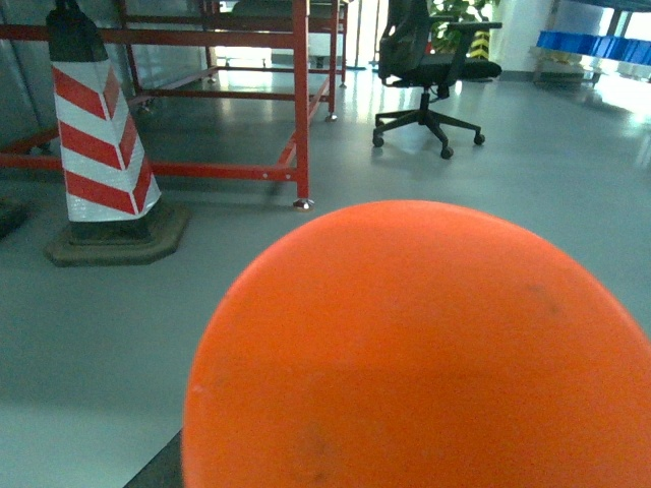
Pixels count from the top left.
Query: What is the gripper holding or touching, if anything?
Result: Nothing that can be seen
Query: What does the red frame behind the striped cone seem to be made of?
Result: It seems to be made of painted metal.
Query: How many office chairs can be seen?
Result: One office chair
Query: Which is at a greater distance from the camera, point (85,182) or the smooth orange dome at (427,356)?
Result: point (85,182)
